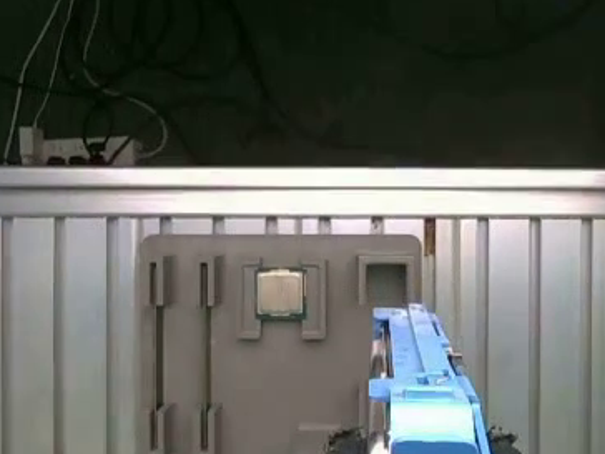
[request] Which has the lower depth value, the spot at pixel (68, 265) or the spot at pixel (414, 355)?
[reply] The spot at pixel (414, 355)
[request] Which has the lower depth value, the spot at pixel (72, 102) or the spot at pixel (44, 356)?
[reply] The spot at pixel (44, 356)
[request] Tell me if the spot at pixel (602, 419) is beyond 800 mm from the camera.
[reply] Nope
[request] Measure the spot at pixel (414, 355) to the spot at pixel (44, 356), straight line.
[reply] 400 mm
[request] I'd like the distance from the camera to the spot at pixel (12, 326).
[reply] 516 mm
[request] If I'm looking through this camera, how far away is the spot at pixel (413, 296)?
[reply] 470 mm
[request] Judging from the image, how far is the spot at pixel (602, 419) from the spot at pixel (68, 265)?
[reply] 420 mm
